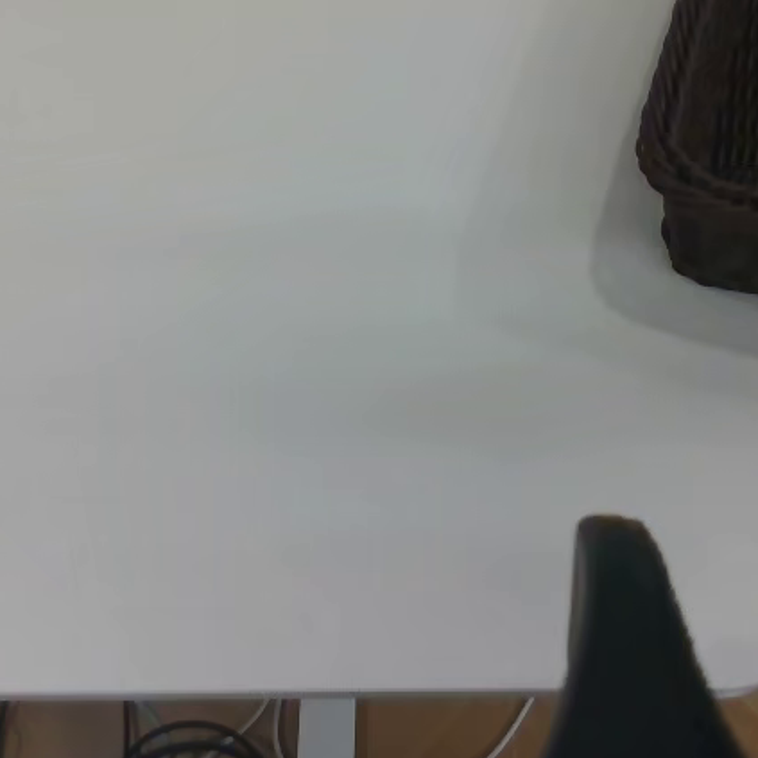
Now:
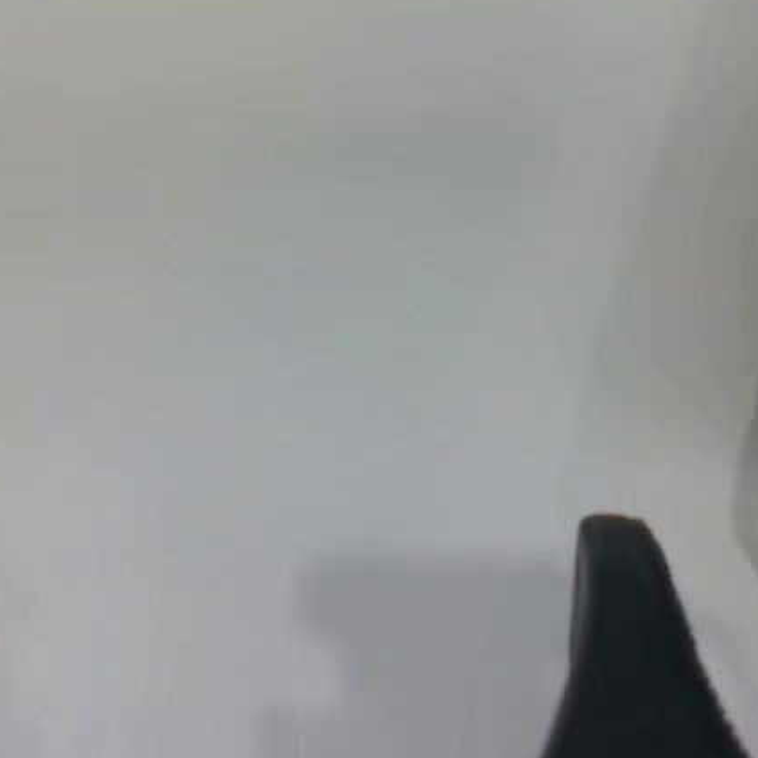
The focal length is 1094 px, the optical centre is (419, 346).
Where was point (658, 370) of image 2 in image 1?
[534, 177]
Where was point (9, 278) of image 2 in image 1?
[37, 131]
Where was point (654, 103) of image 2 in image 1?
[530, 7]
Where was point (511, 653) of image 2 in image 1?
[422, 370]
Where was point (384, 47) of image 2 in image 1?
out of view
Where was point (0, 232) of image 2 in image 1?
[32, 101]
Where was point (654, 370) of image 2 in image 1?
[531, 178]
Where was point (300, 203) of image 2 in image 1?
[264, 77]
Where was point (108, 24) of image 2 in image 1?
out of view
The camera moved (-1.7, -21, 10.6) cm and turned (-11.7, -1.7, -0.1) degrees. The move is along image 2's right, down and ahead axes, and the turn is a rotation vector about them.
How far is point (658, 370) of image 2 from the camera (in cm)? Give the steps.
Match in image 1: (534, 177)
Lens distortion: small
Corrected for the turn = (534, 177) rotated by (11.7, 1.7, 0.1) degrees = (575, -64)
Parallax in y = -64 - 370 = -434 px
Pixels from centre = -64 - 346 = -410 px
Depth = (focal length · move down - pixels from centre · move ahead) / parallax = (1094 · (-21) - (-410) · 10.6) / (-434) = (-22974 - (-4346)) / (-434) = -18628 / (-434) = 42.9 cm
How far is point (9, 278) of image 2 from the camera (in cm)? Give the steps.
Match in image 1: (37, 131)
Lens distortion: small
Corrected for the turn = (37, 131) rotated by (11.7, 1.7, 0.1) degrees = (51, -111)
Parallax in y = -111 - 278 = -389 px
Pixels from centre = -111 - 346 = -457 px
Depth = (focal length · move down - pixels from centre · move ahead) / parallax = (1094 · (-21) - (-457) · 10.6) / (-389) = (-22974 - (-4844.2)) / (-389) = -18129.8 / (-389) = 46.6 cm
